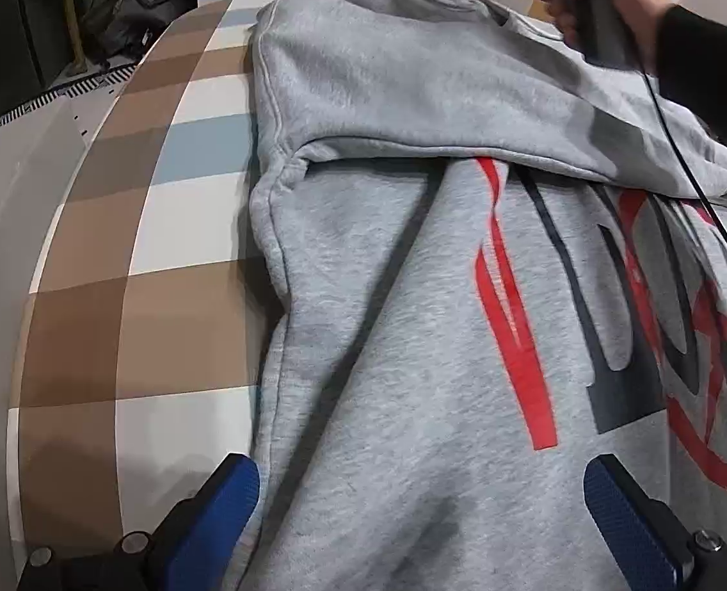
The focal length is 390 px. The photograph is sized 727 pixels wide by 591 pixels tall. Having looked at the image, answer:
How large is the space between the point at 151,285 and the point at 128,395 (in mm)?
55

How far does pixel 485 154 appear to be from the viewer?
0.207 m

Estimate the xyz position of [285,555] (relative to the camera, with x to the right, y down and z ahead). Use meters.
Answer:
(-0.027, 0.077, 0.101)

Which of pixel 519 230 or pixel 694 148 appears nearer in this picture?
pixel 519 230

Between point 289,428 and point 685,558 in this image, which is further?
point 289,428

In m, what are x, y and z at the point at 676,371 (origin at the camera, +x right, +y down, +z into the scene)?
(0.181, 0.038, 0.176)

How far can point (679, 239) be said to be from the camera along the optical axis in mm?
224

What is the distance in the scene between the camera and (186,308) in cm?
17.2

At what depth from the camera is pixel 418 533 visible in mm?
128

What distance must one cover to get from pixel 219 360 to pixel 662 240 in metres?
0.283

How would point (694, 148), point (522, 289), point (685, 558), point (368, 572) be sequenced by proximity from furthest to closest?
point (694, 148)
point (522, 289)
point (368, 572)
point (685, 558)

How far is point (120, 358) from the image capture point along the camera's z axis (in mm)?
156

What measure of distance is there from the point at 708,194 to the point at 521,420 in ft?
1.042

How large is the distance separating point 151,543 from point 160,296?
0.423ft

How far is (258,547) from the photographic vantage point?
117mm

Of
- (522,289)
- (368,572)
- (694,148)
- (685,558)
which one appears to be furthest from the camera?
(694,148)

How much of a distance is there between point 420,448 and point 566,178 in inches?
8.04

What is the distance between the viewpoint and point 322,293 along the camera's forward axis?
160 millimetres

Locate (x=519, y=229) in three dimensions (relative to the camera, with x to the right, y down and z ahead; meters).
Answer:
(0.085, -0.038, 0.208)

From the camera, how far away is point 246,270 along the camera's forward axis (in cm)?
18.4

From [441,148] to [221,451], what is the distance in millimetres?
180

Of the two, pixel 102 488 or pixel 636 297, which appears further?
pixel 636 297

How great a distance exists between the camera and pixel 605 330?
182mm
